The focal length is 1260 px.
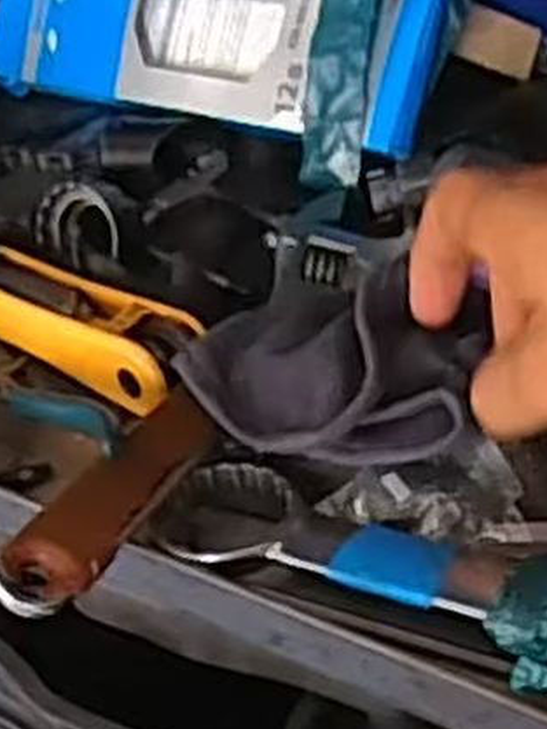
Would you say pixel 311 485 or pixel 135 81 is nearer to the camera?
pixel 311 485

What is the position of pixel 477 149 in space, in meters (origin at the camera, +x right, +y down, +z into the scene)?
(0.083, -0.086, 0.534)

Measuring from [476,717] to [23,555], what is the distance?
145 mm

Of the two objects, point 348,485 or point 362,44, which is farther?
point 362,44

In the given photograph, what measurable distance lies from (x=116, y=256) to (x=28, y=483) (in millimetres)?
108

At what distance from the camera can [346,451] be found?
417mm

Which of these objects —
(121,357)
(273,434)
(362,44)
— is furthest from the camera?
(362,44)

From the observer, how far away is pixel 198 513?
17.07 inches

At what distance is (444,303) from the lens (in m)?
0.431

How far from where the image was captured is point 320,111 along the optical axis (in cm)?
54.2

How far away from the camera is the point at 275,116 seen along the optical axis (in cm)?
55.9

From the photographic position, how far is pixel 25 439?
479 millimetres

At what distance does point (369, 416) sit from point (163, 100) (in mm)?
234

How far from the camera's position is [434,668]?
0.357 m

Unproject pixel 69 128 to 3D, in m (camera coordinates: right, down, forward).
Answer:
(-0.098, -0.111, 0.625)

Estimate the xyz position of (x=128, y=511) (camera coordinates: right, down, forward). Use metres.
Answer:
(-0.046, 0.047, 0.400)

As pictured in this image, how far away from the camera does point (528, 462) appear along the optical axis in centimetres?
41.4

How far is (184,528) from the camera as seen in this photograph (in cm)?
43.1

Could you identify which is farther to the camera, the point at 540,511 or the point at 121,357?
the point at 121,357

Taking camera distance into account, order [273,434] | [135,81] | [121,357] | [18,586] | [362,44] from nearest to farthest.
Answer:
1. [18,586]
2. [273,434]
3. [121,357]
4. [362,44]
5. [135,81]

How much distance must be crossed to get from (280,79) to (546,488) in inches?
9.10

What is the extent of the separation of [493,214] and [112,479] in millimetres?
144

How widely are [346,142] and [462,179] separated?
14.4cm
